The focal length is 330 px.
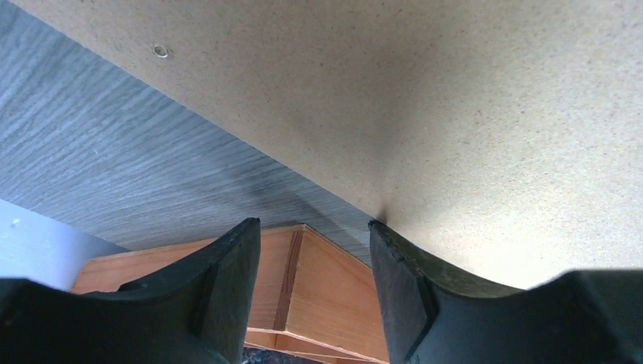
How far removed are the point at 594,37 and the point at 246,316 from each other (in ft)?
0.407

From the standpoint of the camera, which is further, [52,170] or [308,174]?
[52,170]

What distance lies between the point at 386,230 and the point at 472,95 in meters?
0.065

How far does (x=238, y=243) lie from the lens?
10.9 cm

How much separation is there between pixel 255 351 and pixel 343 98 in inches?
9.42

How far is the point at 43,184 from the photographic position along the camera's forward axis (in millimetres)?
161

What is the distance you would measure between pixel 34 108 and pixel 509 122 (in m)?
0.143

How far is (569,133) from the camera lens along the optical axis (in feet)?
0.266

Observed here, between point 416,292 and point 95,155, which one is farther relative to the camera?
point 95,155

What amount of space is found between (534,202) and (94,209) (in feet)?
0.696

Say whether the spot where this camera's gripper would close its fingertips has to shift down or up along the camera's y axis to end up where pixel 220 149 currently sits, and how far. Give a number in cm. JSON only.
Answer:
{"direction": "up", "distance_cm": 3.0}

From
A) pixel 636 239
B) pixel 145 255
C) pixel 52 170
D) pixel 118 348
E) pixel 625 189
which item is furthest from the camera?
pixel 145 255

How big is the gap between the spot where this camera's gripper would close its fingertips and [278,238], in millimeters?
26

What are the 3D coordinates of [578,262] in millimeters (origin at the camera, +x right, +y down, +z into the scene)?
(115, 35, 145)

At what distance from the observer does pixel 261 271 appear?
0.533 feet

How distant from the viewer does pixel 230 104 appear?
90mm

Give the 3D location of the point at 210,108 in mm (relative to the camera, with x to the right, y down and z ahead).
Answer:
(-31, -21, 92)

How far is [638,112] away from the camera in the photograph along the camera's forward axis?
0.073 metres

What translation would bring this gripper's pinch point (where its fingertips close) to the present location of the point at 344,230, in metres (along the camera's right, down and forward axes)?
(0.014, 0.004, 0.007)

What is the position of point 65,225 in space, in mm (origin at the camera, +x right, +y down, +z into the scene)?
(-222, 36, 281)

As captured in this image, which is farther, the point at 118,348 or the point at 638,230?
the point at 638,230

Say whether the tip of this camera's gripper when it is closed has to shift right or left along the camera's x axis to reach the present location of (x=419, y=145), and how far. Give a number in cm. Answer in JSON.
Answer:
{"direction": "right", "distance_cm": 3.0}

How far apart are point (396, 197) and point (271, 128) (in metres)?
0.053

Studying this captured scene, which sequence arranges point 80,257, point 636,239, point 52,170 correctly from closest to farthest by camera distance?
point 636,239
point 52,170
point 80,257

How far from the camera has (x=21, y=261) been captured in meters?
0.259

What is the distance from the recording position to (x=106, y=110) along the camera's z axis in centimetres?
10.1

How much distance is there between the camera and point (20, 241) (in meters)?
0.260
